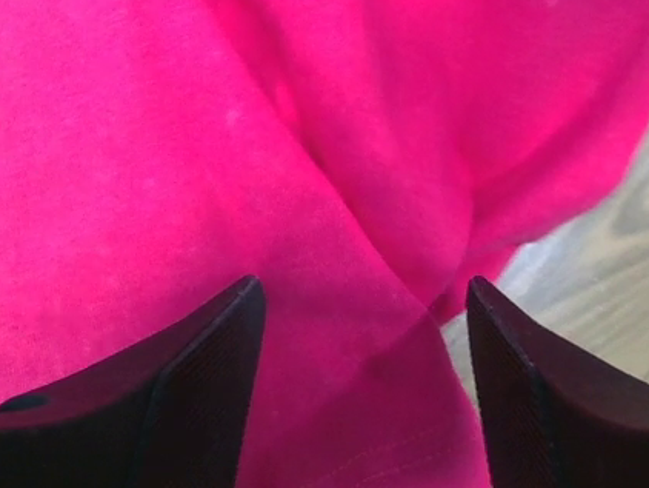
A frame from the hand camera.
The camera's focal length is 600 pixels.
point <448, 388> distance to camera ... 15.2 cm
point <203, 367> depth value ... 10.7 cm
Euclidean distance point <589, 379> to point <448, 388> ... 7.3 cm
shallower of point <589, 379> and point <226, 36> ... point <589, 379>
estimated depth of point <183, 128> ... 13.8 cm
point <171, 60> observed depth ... 13.5 cm
